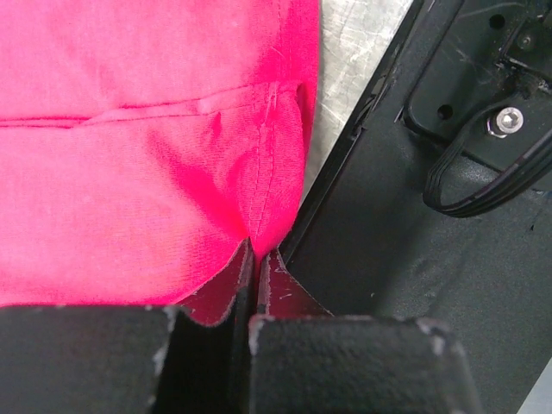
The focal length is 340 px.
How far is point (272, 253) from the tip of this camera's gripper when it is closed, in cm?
2.2

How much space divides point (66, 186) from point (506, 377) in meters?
0.216

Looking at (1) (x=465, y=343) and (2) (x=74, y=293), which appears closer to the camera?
(1) (x=465, y=343)

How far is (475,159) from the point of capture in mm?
136

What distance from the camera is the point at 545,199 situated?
0.138 metres

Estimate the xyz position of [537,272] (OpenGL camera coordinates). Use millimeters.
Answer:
(110, -26, -140)

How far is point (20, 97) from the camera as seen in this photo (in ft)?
0.533

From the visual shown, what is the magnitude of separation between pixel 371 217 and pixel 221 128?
77 millimetres

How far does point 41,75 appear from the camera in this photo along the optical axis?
16.1 cm

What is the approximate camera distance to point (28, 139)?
16.1cm

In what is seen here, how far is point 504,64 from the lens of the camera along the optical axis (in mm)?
132

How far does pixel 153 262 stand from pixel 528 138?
166mm

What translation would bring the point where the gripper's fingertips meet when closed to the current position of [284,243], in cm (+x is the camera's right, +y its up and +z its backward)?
(1.0, 0.2, -0.3)

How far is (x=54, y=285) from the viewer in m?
0.164

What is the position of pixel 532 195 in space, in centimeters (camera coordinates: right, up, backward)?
(10.7, 0.6, -13.8)

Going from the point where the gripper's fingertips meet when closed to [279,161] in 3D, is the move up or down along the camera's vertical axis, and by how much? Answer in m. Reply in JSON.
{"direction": "up", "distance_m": 0.037}

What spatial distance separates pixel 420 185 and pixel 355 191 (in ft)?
0.090

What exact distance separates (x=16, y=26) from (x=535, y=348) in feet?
0.907

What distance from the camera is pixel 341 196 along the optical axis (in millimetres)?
149

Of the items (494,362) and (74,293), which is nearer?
(494,362)

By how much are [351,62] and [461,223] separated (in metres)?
0.084

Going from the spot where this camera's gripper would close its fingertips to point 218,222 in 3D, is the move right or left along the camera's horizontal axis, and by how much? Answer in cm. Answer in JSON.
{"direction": "left", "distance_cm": 1.9}

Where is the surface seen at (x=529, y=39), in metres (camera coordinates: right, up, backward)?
(0.098, 0.066, -0.129)

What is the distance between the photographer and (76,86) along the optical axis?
0.525 feet

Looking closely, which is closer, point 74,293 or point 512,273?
point 512,273
